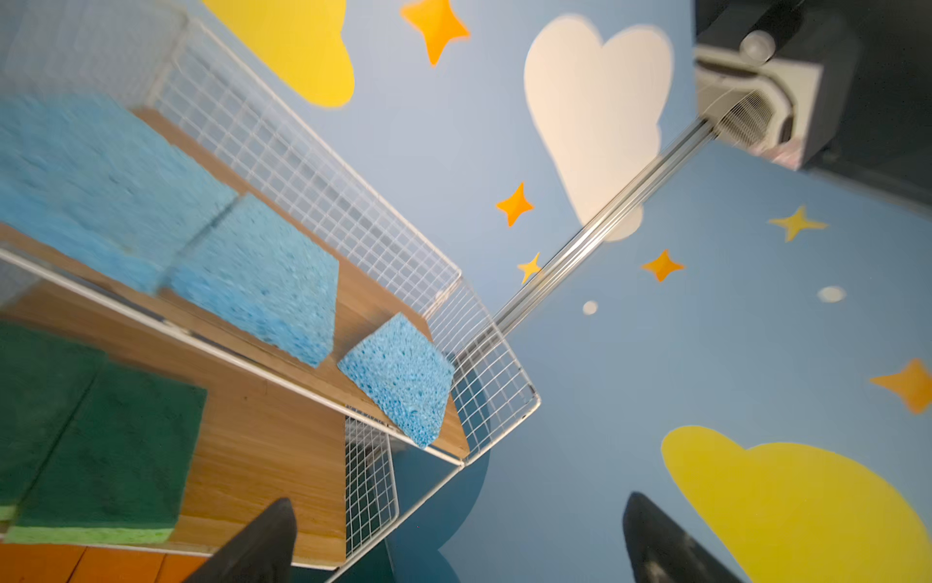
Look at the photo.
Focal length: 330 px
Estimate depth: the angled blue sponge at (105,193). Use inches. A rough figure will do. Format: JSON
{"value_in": 5}

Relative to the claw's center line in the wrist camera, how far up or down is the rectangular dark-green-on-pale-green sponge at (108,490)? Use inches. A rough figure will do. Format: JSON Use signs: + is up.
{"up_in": -4}

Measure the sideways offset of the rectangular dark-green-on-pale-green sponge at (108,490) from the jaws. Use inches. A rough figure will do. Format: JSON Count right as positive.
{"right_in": -9}

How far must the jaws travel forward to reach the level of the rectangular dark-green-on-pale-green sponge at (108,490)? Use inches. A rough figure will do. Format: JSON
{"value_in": 3}

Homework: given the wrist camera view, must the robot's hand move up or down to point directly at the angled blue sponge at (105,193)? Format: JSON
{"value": "up"}

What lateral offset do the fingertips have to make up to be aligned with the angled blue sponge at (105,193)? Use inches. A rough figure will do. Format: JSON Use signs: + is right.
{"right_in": -6}

